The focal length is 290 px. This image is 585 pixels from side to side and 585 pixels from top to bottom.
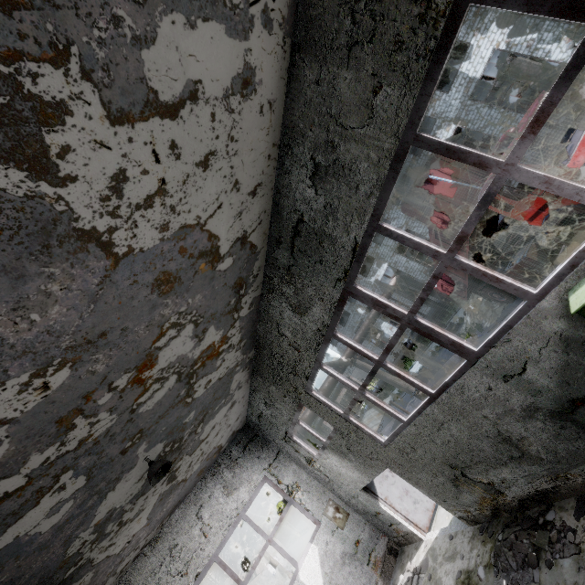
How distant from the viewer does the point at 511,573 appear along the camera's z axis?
5387 mm

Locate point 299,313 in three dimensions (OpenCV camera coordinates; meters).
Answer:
(0.15, 0.46, 6.59)

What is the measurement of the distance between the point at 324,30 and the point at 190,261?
341cm

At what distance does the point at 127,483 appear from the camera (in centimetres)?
600

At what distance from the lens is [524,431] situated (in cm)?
495

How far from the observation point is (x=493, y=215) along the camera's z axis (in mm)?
12172

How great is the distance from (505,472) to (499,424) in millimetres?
1335

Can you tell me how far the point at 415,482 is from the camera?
752 centimetres

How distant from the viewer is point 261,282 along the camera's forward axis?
6.73m

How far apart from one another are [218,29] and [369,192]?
2.59 metres

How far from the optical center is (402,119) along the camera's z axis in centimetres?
360

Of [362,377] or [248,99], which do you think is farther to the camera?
[362,377]

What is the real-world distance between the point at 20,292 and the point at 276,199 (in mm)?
3828

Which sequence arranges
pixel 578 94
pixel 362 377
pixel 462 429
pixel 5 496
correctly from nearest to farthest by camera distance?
pixel 5 496, pixel 462 429, pixel 578 94, pixel 362 377

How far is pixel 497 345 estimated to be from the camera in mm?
4426

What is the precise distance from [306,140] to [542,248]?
9.53 meters

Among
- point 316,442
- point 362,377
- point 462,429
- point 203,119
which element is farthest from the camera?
point 362,377

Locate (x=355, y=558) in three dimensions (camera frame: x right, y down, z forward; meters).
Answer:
(2.07, 8.82, 9.69)

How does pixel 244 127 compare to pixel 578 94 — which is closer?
pixel 244 127

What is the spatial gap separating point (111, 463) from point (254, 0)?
700 centimetres

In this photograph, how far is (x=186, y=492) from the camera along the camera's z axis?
32.2 ft

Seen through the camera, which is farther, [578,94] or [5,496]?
[578,94]

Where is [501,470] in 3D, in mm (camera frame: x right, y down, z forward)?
(4058, 3455, 5684)
